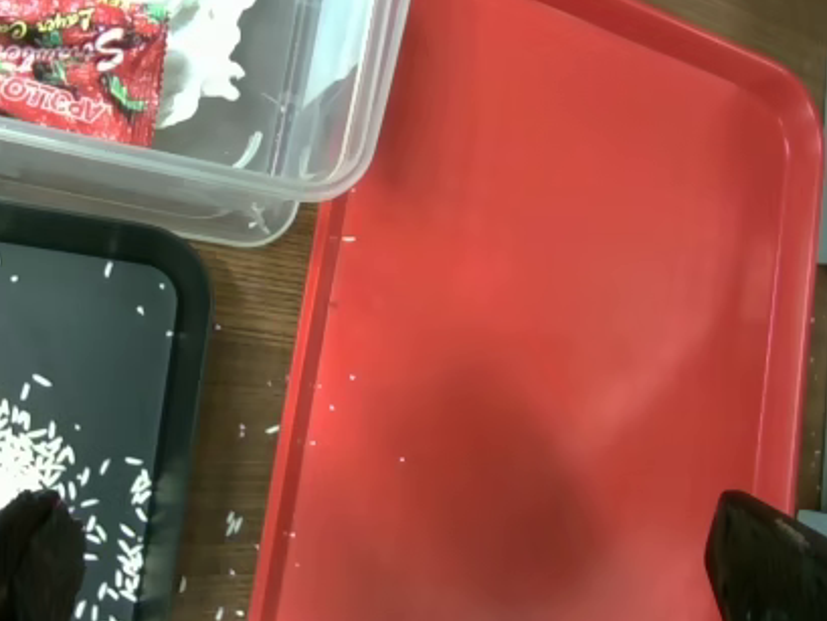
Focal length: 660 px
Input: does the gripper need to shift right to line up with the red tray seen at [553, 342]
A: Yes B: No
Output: A
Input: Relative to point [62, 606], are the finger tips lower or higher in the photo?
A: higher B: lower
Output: A
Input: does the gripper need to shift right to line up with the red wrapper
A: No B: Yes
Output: A
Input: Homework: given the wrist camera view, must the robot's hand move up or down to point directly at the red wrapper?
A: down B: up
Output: B
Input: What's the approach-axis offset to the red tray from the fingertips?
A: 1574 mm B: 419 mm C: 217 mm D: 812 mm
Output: C
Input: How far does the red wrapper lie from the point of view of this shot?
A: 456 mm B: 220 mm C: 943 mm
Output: B
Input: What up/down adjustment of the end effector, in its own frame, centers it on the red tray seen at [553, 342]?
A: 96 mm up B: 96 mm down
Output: B
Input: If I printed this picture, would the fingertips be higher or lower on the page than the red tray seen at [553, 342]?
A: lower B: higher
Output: A
